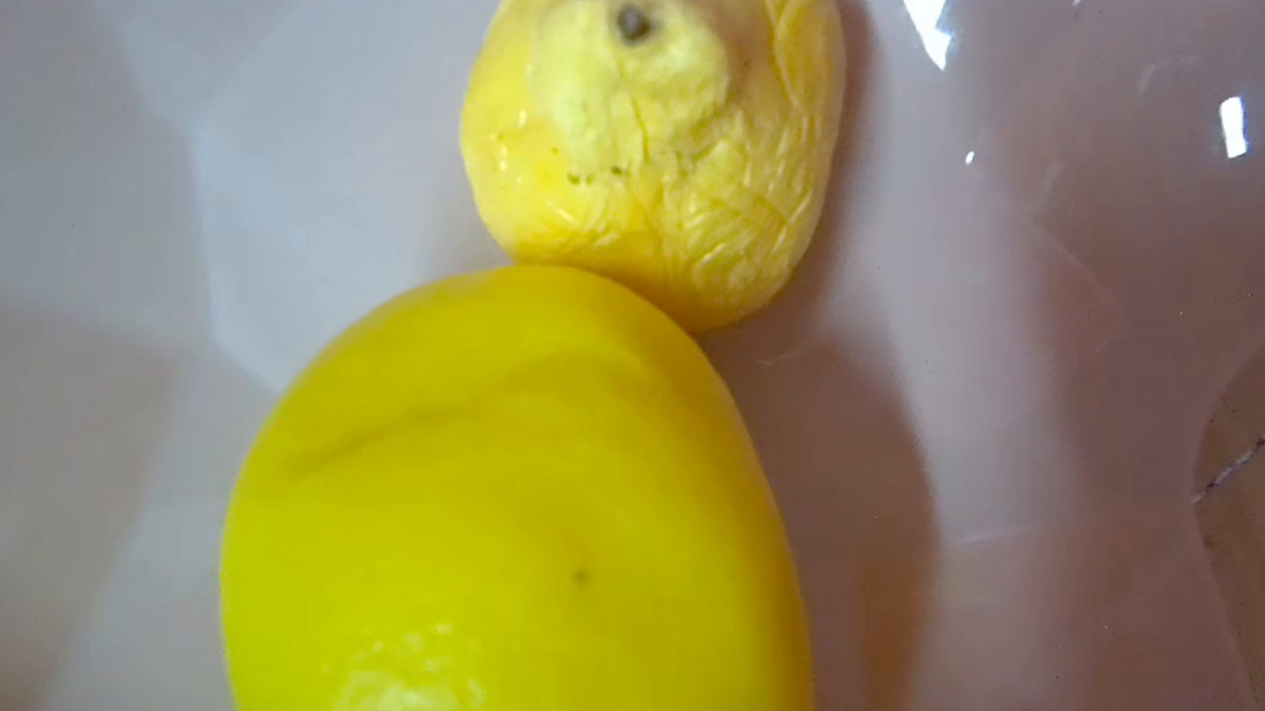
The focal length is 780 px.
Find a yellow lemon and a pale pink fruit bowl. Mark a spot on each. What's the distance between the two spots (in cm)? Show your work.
Yellow lemon: pixel (655, 95), depth ≈ 10.2 cm
Pale pink fruit bowl: pixel (39, 4), depth ≈ 11.7 cm
Gap across the image ≈ 9.5 cm
Depth gap = 11.7 - 10.2 = 1.5 cm
Distance = √(gap across the image² + depth gap²) = √(9.5² + 1.5²) = 9.6 cm
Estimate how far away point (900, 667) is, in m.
0.164
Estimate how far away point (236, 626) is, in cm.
7.8
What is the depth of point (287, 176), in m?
0.125
